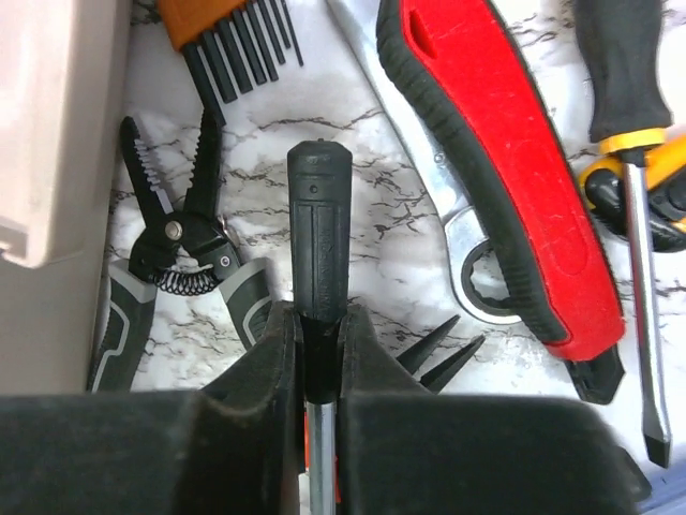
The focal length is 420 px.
So how far away from us is the bright bare-metal wrench at (447,219) in this picture?
(a) 15.2 centimeters (b) 28.8 centimeters
a
How far from the camera would you say the hammer at (318,226) is?
(a) 11.3 centimeters (b) 5.7 centimeters (c) 22.2 centimeters
a
what is distance of pixel (401,73) to the camera
(a) 13.1 centimeters (b) 24.6 centimeters
a
How far off is pixel (205,499) from whoever took this picture?
(a) 4.9 centimeters (b) 3.5 centimeters
b
Which is closer to where the photo was taken from, pixel (27,207) or pixel (396,86)?
(a) pixel (27,207) (b) pixel (396,86)
a
How far back from the lens is pixel (122,178)?
(a) 29.4 centimeters (b) 6.9 centimeters (c) 18.2 centimeters (d) 11.2 centimeters
c
For this photo, is pixel (609,53) or pixel (93,143) closer to the camera?
(a) pixel (93,143) (b) pixel (609,53)
a
